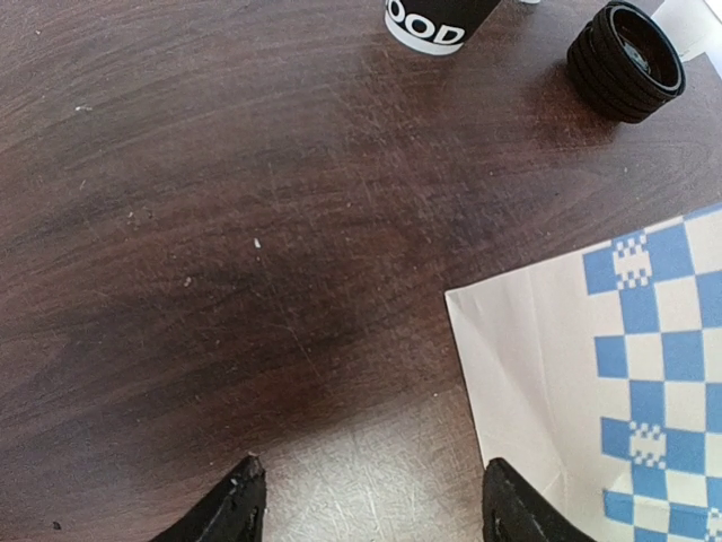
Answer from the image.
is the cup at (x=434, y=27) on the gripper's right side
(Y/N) Y
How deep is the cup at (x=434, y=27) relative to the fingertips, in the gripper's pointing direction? 185mm
